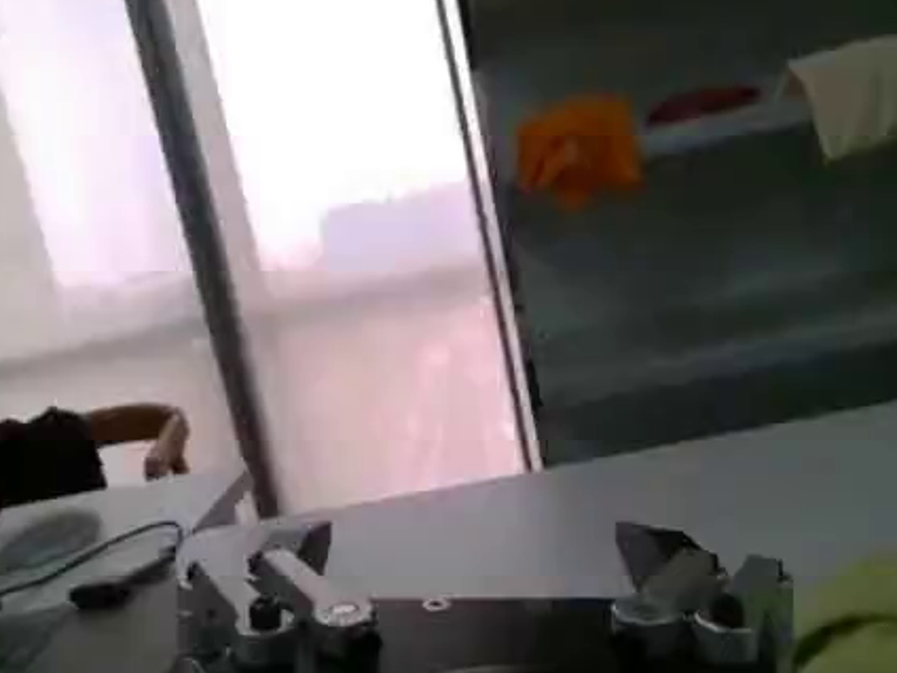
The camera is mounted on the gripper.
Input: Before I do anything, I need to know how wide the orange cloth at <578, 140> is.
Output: I'd estimate 17.6cm.
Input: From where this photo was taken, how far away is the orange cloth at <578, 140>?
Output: Close to 105.3cm.
